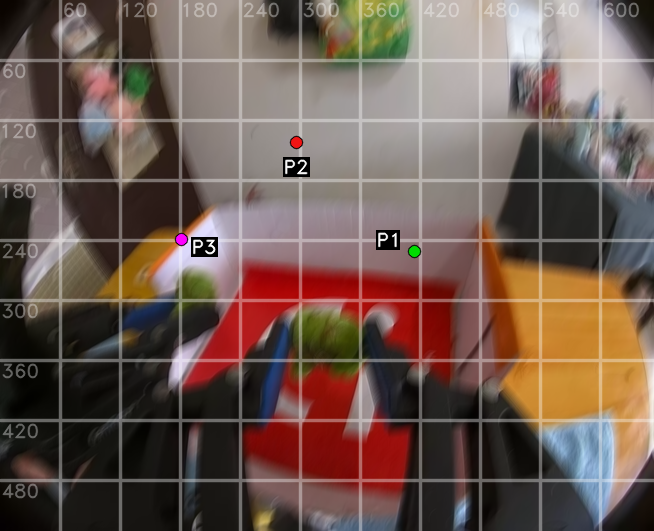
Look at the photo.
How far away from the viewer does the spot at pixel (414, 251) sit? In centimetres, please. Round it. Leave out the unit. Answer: 22
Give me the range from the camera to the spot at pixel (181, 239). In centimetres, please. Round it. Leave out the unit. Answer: 22
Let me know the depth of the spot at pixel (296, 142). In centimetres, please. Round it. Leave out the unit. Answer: 112
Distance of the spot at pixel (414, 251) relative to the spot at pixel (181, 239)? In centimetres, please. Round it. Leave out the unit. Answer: 23
